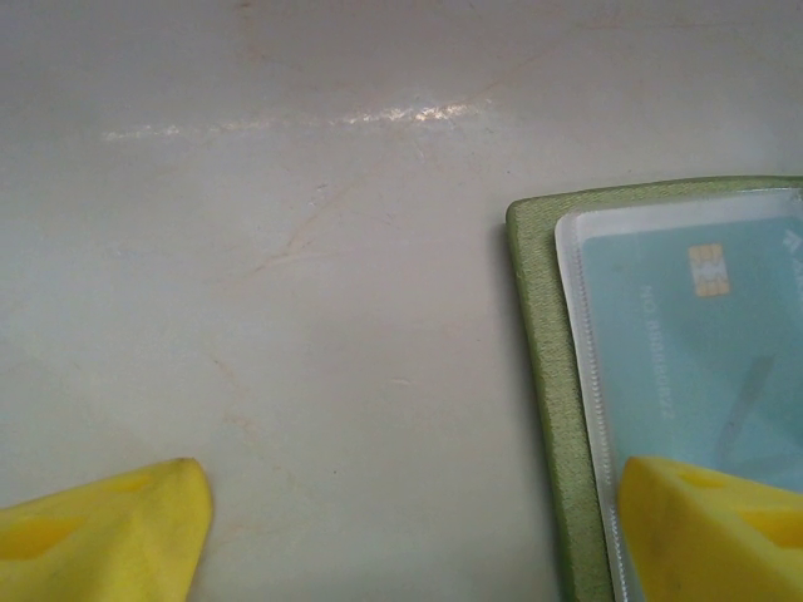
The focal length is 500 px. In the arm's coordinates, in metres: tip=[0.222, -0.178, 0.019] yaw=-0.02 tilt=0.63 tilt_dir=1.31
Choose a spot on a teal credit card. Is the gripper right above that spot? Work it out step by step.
Teal credit card: at (684, 291)
Where the gripper would land: (403, 476)
Gap right in the picture ≈ 0.057 m
Gap up in the picture ≈ 0.037 m
Picture right, in the arm's axes = (cos(yaw), sin(yaw)) = (cos(-0.02), sin(-0.02)) = (1.000, -0.020)
Picture up, in the arm's axes = (-sin(yaw), cos(yaw)) = (0.020, 1.000)
Move = gap right * picture right + gap up * picture up = 0.057 * (1.000, -0.020) + 0.037 * (0.020, 1.000) = (0.058, 0.036) m
Goal = tip + move = (0.222, -0.178) + (0.058, 0.036) = (0.280, -0.142) m
Distance to move = sqrt(0.058^2 + 0.036^2) = 0.068 m
Lined up (within 0.02 m)? 0.068 >= 0.02, so no
